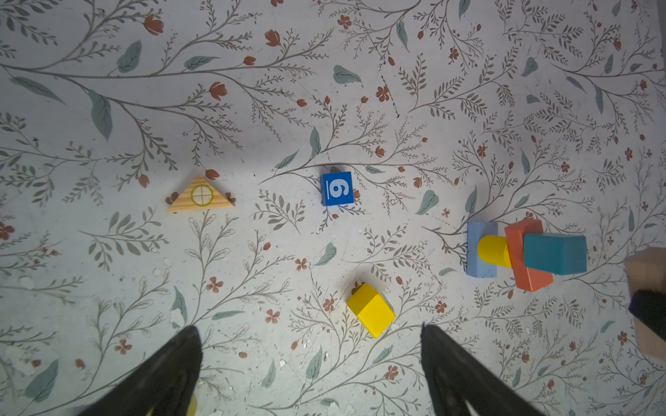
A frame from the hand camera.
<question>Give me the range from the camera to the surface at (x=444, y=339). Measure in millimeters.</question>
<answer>It's roughly 81 millimeters from the lens.</answer>
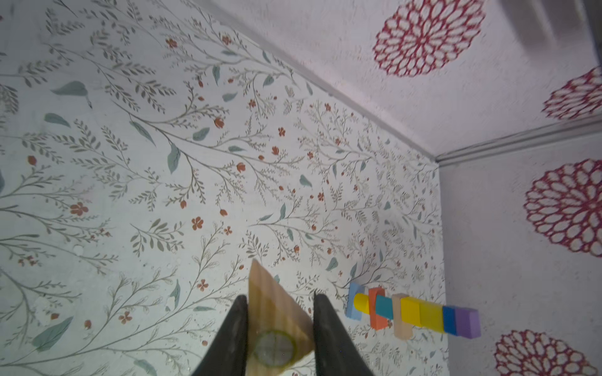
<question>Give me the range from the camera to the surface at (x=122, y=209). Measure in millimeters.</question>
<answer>It's roughly 261 millimeters from the lens.</answer>
